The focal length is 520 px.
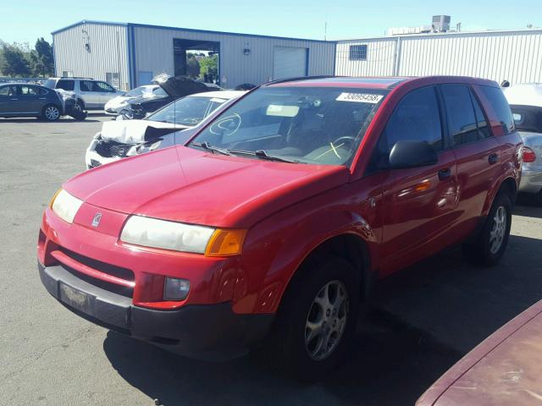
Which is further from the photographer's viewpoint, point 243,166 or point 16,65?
point 16,65

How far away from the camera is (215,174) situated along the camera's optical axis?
3.25 m

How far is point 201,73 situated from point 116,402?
7498cm

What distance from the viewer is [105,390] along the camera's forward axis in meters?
3.01

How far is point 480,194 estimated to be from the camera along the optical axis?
4621 millimetres

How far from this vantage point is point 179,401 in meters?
2.93

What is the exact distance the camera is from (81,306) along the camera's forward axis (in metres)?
2.82

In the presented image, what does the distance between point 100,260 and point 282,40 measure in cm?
3644

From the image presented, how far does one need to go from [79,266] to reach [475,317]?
9.80 ft

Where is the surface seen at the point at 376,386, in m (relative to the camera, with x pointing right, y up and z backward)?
(0.63, -1.11, -3.15)

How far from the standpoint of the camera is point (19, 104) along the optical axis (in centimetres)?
2045

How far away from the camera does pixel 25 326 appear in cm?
372

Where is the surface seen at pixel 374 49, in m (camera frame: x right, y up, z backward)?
(6.71, 9.95, -33.88)

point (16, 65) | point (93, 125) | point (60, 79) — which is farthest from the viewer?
point (16, 65)

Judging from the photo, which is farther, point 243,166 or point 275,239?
point 243,166

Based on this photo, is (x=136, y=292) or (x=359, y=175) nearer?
(x=136, y=292)

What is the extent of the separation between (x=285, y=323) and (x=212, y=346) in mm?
444

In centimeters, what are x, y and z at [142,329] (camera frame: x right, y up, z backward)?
(-64, -63, -259)

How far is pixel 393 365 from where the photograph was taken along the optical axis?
3.39 m

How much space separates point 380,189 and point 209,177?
110cm

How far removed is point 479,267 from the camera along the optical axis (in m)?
5.24

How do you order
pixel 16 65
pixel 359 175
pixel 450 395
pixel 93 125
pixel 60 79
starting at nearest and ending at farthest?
pixel 450 395 < pixel 359 175 < pixel 93 125 < pixel 60 79 < pixel 16 65

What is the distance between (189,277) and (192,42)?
3532 centimetres
